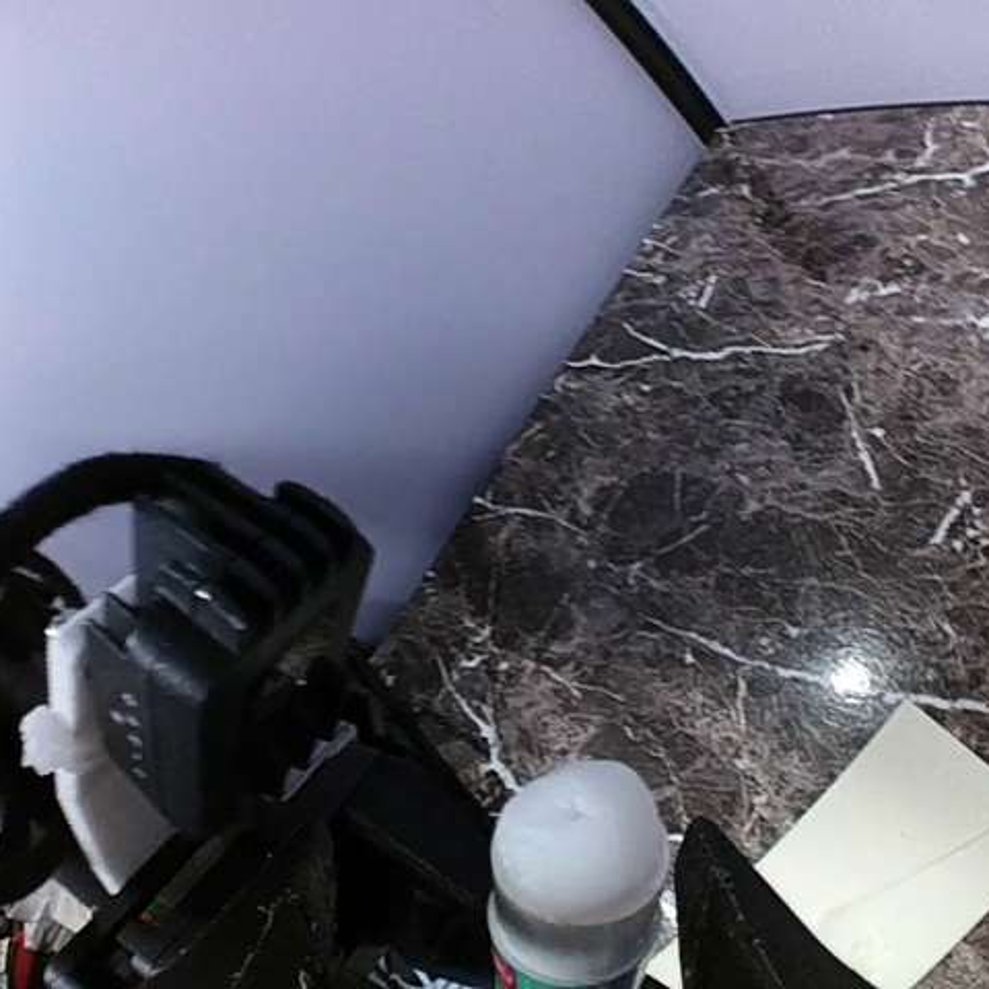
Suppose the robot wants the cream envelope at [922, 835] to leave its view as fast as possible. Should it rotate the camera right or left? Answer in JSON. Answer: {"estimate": "left"}
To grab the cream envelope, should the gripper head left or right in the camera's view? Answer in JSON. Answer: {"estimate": "right"}
